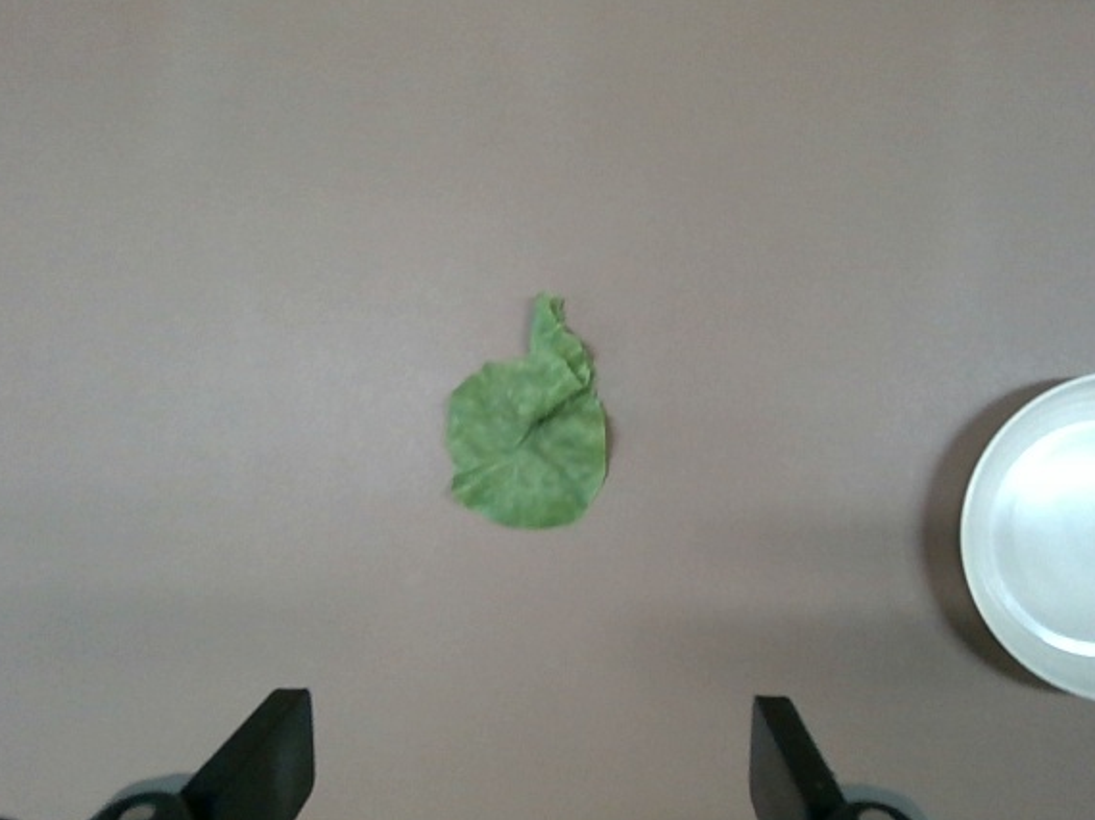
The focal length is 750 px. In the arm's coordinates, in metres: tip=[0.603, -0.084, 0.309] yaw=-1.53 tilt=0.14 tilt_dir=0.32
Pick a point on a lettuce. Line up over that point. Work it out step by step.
Lettuce: pixel (529, 433)
Spot straight below the gripper: (584, 568)
Gap right in the picture ≈ -0.034 m
Gap up in the picture ≈ 0.086 m
Picture right, in the arm's axes = (cos(yaw), sin(yaw)) = (cos(-1.53), sin(-1.53)) = (0.041, -0.999)
Picture up, in the arm's axes = (-sin(yaw), cos(yaw)) = (0.999, 0.041)
Move = gap right × picture right + gap up × picture up = -0.034 × (0.041, -0.999) + 0.086 × (0.999, 0.041) = (0.085, 0.037) m
Goal = tip + move = (0.603, -0.084) + (0.085, 0.037) = (0.688, -0.047) m
Length of the move = √(0.085² + 0.037²) = 0.093 m
Already lined up (within 0.02 m)? 0.093 ≥ 0.02, so no
